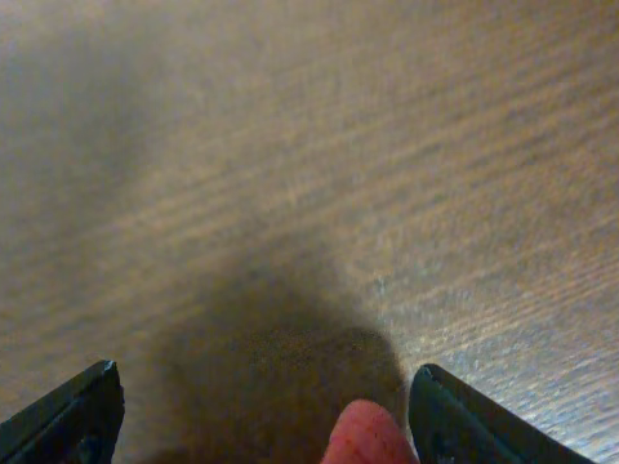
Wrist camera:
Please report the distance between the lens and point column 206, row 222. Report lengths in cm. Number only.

12.5

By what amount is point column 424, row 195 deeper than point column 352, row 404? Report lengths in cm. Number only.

2.4

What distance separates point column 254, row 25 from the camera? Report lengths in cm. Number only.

14.7

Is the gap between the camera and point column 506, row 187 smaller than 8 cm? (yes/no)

No

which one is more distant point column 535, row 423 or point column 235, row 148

point column 235, row 148

